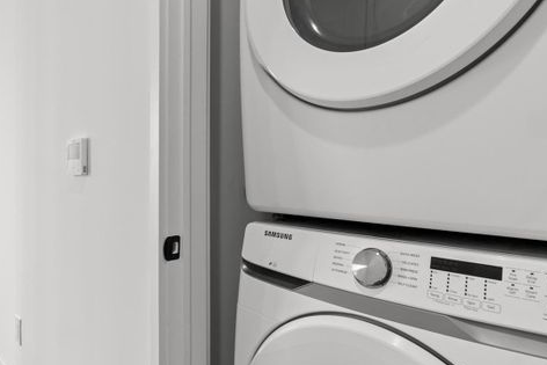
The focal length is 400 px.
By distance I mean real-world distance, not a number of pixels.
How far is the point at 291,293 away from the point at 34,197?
44.9 inches

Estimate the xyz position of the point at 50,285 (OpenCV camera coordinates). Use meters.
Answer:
(-0.76, 0.35, 1.27)

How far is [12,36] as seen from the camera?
1562mm

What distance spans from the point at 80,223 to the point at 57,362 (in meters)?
0.51

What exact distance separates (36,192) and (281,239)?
1.07 m

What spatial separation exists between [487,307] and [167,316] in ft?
1.83

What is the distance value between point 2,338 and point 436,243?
75.4 inches

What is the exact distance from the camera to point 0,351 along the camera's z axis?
67.4 inches

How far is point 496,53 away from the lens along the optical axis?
0.56 metres

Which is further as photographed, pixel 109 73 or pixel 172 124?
pixel 109 73

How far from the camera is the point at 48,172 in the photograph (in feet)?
4.21

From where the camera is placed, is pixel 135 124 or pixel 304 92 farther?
pixel 135 124

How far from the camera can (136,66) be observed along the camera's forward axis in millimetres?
872

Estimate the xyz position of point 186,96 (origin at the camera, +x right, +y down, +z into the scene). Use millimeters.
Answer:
(-187, -179, 809)

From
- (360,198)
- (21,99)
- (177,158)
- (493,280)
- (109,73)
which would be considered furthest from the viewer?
(21,99)

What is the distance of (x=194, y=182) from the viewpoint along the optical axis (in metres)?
0.84

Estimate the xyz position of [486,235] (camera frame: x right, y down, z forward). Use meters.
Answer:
(0.31, 0.08, 0.66)

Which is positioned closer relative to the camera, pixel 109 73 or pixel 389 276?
pixel 389 276

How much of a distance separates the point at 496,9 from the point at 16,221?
5.60ft

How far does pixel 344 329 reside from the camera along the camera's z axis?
0.63 m

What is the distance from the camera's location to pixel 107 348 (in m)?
1.00

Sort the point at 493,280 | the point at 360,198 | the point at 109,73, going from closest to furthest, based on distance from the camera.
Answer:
the point at 493,280 → the point at 360,198 → the point at 109,73

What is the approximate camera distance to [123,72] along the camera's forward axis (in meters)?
0.91
